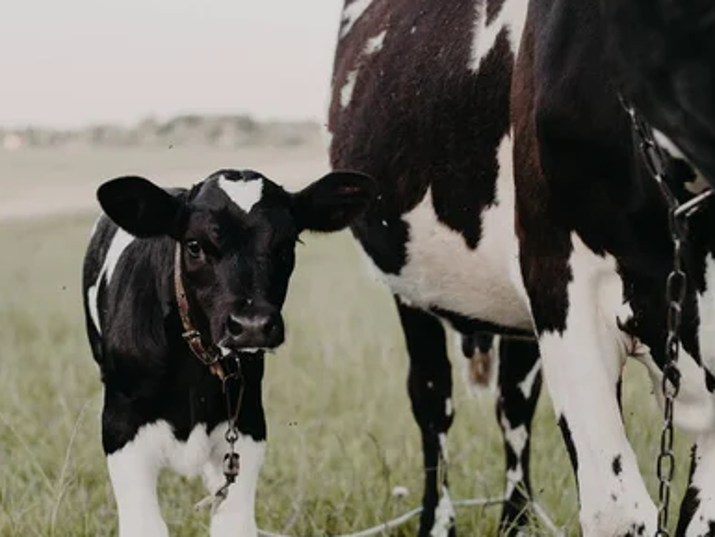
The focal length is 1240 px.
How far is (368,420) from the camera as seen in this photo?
590 centimetres

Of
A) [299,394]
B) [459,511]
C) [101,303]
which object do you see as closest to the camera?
[101,303]

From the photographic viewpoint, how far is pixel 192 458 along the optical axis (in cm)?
342

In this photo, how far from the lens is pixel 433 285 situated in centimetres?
422

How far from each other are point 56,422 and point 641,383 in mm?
3433

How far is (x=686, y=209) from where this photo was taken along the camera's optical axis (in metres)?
2.54

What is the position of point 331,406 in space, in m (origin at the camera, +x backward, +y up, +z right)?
(-6.58, -0.73, -0.14)

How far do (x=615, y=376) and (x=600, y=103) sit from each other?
673 millimetres

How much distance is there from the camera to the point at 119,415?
3395mm

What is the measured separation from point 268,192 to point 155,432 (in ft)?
2.40

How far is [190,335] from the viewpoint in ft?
10.4

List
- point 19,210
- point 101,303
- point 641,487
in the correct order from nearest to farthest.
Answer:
1. point 641,487
2. point 101,303
3. point 19,210

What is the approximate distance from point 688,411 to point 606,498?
0.95ft

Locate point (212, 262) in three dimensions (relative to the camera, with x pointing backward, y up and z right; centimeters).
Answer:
(-314, 1, -37)

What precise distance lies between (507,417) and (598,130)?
2285mm

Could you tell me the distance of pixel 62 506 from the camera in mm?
4261

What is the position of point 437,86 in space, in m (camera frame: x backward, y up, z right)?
(-3.88, 0.57, 0.25)

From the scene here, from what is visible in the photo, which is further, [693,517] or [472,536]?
[472,536]

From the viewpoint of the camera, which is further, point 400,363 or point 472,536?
point 400,363

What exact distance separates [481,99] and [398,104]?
26.0 inches

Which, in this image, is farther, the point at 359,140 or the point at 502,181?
the point at 359,140

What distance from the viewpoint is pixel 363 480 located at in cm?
484

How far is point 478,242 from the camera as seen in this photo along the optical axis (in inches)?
146
